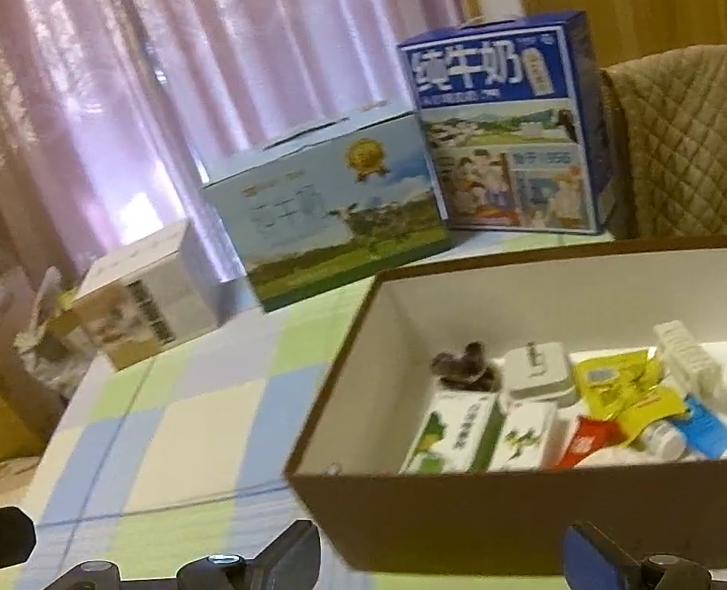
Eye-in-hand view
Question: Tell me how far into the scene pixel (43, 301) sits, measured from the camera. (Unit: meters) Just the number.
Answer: 1.337

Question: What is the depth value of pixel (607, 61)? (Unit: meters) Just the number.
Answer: 0.729

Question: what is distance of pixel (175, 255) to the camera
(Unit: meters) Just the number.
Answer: 0.766

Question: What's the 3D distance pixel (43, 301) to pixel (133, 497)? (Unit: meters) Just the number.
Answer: 0.965

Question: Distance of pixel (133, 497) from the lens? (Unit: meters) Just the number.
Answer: 0.585

